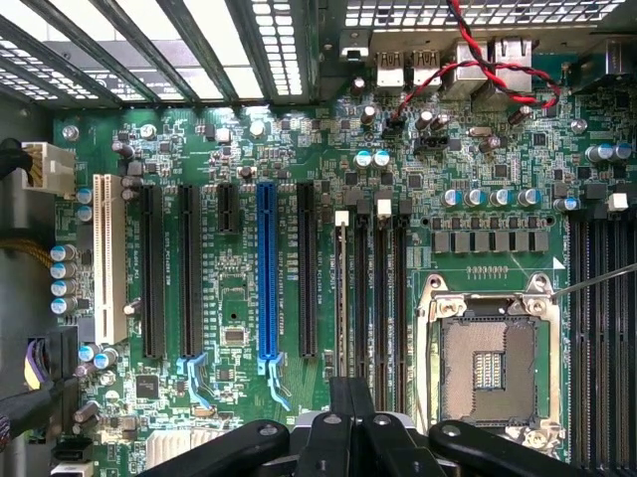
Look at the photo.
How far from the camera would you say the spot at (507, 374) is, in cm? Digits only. 20.6
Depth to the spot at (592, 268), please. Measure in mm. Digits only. 206
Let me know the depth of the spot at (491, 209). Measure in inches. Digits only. 8.2
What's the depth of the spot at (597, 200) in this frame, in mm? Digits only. 205
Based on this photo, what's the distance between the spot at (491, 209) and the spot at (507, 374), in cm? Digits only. 8.8
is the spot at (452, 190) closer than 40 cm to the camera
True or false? true
